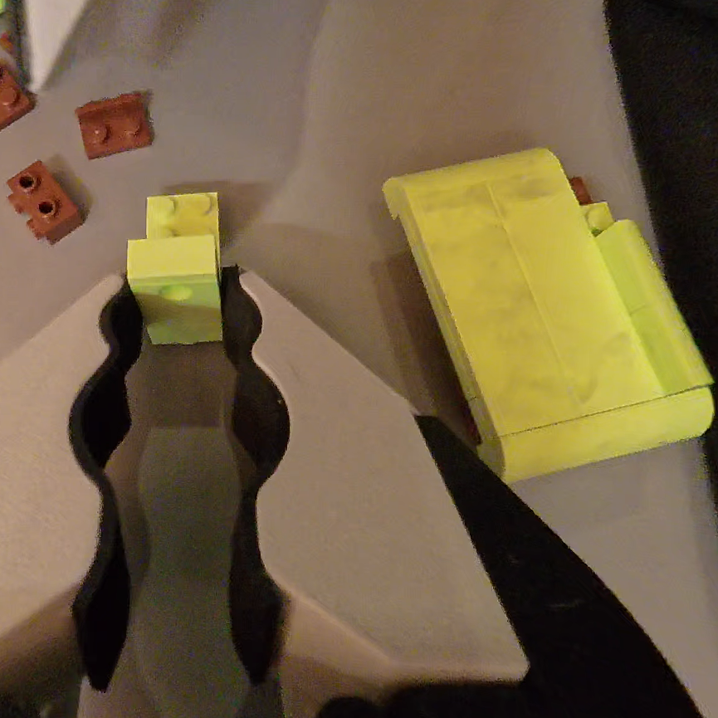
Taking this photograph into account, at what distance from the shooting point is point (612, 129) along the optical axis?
0.594ft

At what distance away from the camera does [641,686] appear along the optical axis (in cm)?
7.2

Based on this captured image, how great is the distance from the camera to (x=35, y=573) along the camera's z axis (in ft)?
0.217

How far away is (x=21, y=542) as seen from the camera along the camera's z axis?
0.226 feet

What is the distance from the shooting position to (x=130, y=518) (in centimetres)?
13.6

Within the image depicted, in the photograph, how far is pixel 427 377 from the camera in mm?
157

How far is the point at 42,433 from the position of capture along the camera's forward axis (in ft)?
0.276
